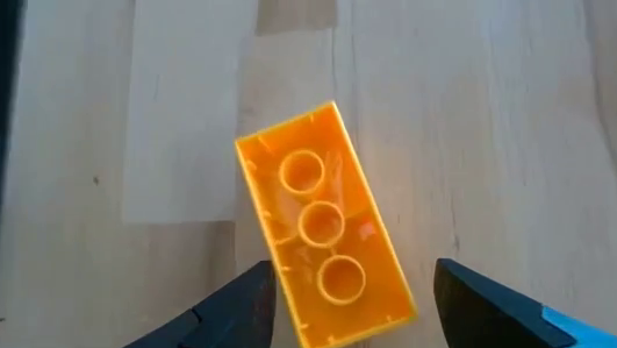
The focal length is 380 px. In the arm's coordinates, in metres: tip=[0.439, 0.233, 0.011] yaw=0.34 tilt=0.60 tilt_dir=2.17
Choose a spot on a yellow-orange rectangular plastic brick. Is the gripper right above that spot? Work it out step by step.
Yellow-orange rectangular plastic brick: at (348, 295)
Going straight down, the gripper lands at: (358, 274)
Error right in the picture ~ -0.002 m
Error up in the picture ~ -0.006 m
Picture right, in the arm's axes = (cos(yaw), sin(yaw)) = (cos(0.34), sin(0.34)) = (0.943, 0.333)
Picture up, in the arm's axes = (-sin(yaw), cos(yaw)) = (-0.333, 0.943)
Move = error right * picture right + error up * picture up = -0.002 * (0.943, 0.333) + (-0.006) * (-0.333, 0.943) = (0.000, -0.006) m
Target = tip + move = (0.439, 0.233) + (0.000, -0.006) = (0.439, 0.227) m
Length of the move = sqrt(0.000**2 + (-0.006)**2) = 0.006 m
Lined up (within 0.02 m)? 0.006 < 0.02, so yes
